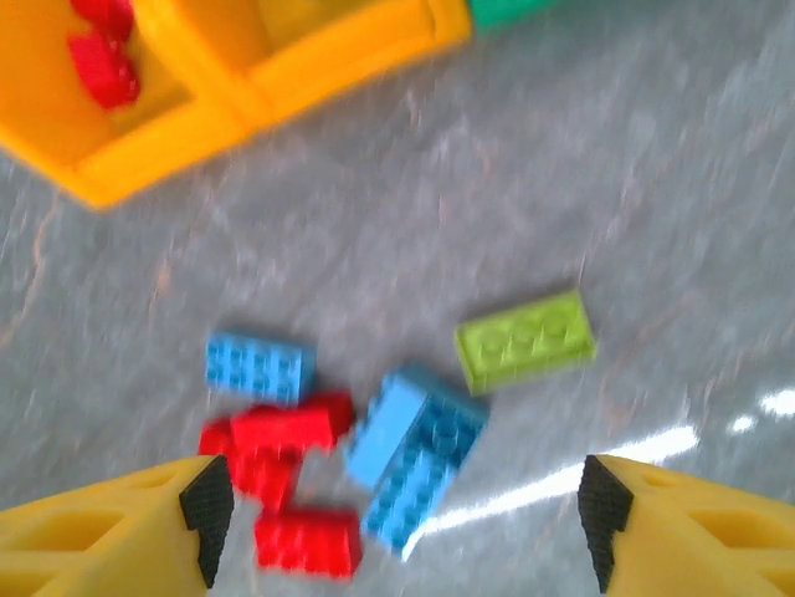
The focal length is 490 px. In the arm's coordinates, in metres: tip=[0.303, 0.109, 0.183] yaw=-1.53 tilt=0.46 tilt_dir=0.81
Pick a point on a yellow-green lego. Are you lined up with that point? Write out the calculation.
Yellow-green lego: at (526, 341)
Where the gripper would land: (508, 324)
Offset right in the image ≈ 0.009 m
Offset up in the image ≈ -0.007 m
Image right, in the arm's axes = (cos(yaw), sin(yaw)) = (cos(-1.53), sin(-1.53)) = (0.041, -0.999)
Image up, in the arm's axes = (-sin(yaw), cos(yaw)) = (0.999, 0.041)
Move = offset right × image right + offset up × image up = 0.009 × (0.041, -0.999) + (-0.007) × (0.999, 0.041) = (-0.007, -0.009) m
New position = tip + move = (0.303, 0.109) + (-0.007, -0.009) = (0.296, 0.100) m
Length of the move = √((-0.007)² + (-0.009)²) = 0.011 m
Lined up (within 0.02 m)? 0.011 < 0.02, so yes
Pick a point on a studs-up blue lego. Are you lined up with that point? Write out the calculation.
Studs-up blue lego: at (271, 372)
Where the gripper would land: (508, 324)
Offset right in the image ≈ -0.131 m
Offset up in the image ≈ -0.034 m
Image right, in the arm's axes = (cos(yaw), sin(yaw)) = (cos(-1.53), sin(-1.53)) = (0.041, -0.999)
Image up, in the arm's axes = (-sin(yaw), cos(yaw)) = (0.999, 0.041)
Move = offset right × image right + offset up × image up = -0.131 × (0.041, -0.999) + (-0.034) × (0.999, 0.041) = (-0.039, 0.129) m
New position = tip + move = (0.303, 0.109) + (-0.039, 0.129) = (0.264, 0.238) m
Length of the move = √((-0.039)² + 0.129²) = 0.135 m
Lined up (within 0.02 m)? 0.135 ≥ 0.02, so no
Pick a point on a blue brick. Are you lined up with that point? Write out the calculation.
Blue brick: at (417, 479)
Where the gripper would land: (508, 324)
Offset right in the image ≈ -0.043 m
Offset up in the image ≈ -0.084 m
Image right, in the arm's axes = (cos(yaw), sin(yaw)) = (cos(-1.53), sin(-1.53)) = (0.041, -0.999)
Image up, in the arm's axes = (-sin(yaw), cos(yaw)) = (0.999, 0.041)
Move = offset right × image right + offset up × image up = -0.043 × (0.041, -0.999) + (-0.084) × (0.999, 0.041) = (-0.086, 0.040) m
New position = tip + move = (0.303, 0.109) + (-0.086, 0.040) = (0.217, 0.149) m
Length of the move = √((-0.086)² + 0.040²) = 0.095 m
Lined up (within 0.02 m)? 0.095 ≥ 0.02, so no
